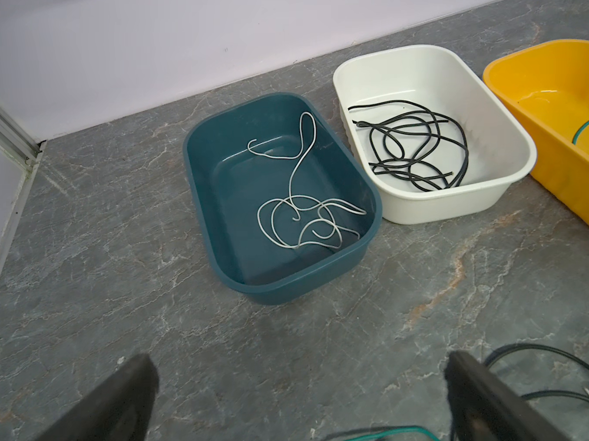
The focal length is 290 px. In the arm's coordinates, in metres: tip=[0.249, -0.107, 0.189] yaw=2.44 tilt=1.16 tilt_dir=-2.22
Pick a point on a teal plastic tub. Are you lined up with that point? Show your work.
Teal plastic tub: at (235, 179)
Going straight down, the gripper lands at: (321, 428)
Error right in the picture ≈ -0.096 m
Error up in the picture ≈ 0.256 m
Picture right, in the arm's axes = (cos(yaw), sin(yaw)) = (cos(2.44), sin(2.44)) = (-0.764, 0.645)
Picture up, in the arm's axes = (-sin(yaw), cos(yaw)) = (-0.645, -0.764)
Move = error right · picture right + error up · picture up = -0.096 · (-0.764, 0.645) + 0.256 · (-0.645, -0.764) = (-0.092, -0.258) m
Goal = tip + move = (0.249, -0.107) + (-0.092, -0.258) = (0.157, -0.365) m
Distance to move = √((-0.092)² + (-0.258)²) = 0.274 m
Lined up (within 0.02 m)? 0.274 ≥ 0.02, so no
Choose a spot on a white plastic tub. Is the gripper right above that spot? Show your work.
White plastic tub: at (424, 74)
Going straight down, the gripper lands at: (321, 428)
Error right in the picture ≈ 0.178 m
Error up in the picture ≈ 0.383 m
Picture right, in the arm's axes = (cos(yaw), sin(yaw)) = (cos(2.44), sin(2.44)) = (-0.764, 0.645)
Picture up, in the arm's axes = (-sin(yaw), cos(yaw)) = (-0.645, -0.764)
Move = error right · picture right + error up · picture up = 0.178 · (-0.764, 0.645) + 0.383 · (-0.645, -0.764) = (-0.383, -0.178) m
Goal = tip + move = (0.249, -0.107) + (-0.383, -0.178) = (-0.134, -0.285) m
Distance to move = √((-0.383)² + (-0.178)²) = 0.422 m
Lined up (within 0.02 m)? 0.422 ≥ 0.02, so no
